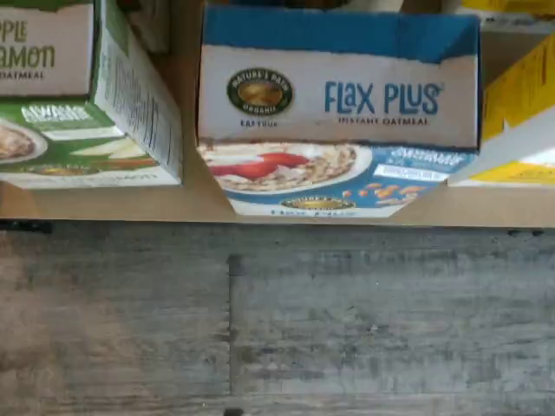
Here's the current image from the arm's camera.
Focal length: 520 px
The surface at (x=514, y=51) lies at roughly 43.3 cm from the camera.
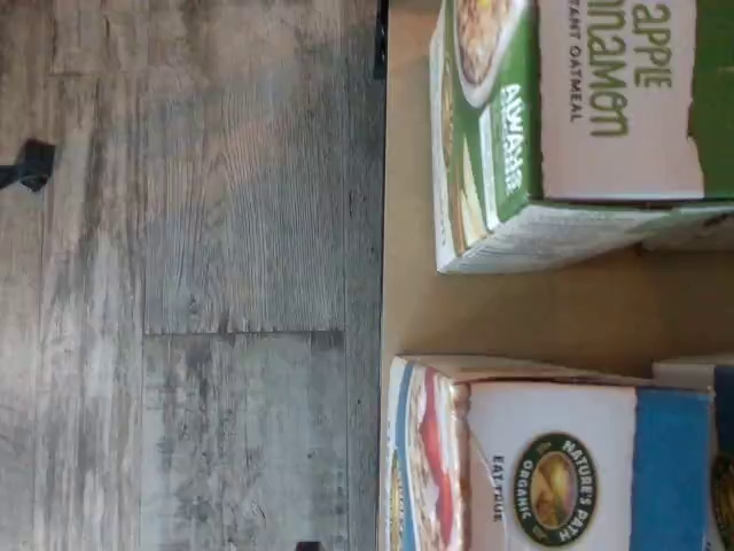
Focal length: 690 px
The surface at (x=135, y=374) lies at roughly 45.3 cm from the camera.
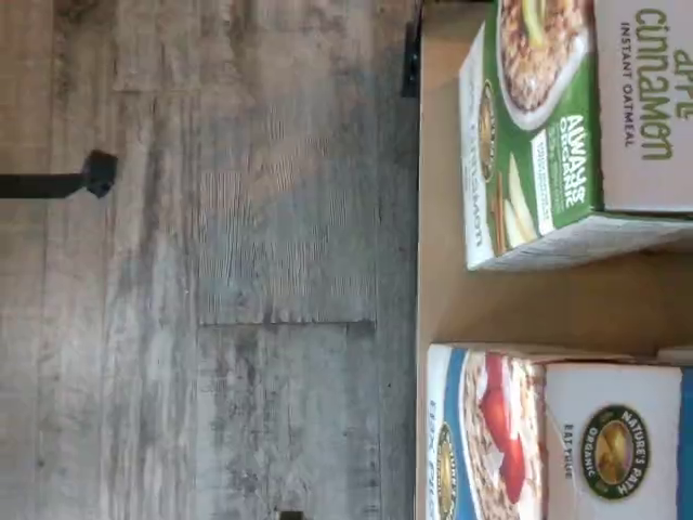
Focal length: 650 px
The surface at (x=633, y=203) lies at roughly 20.2 cm from the camera.
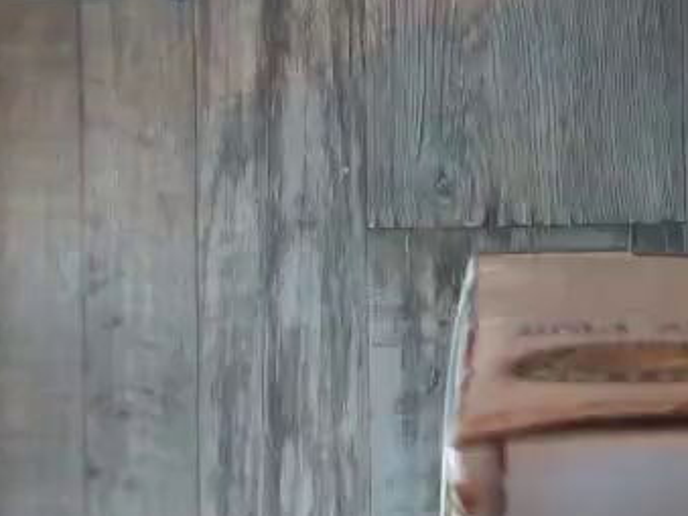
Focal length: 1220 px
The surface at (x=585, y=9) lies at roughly 49.3 cm from the camera.
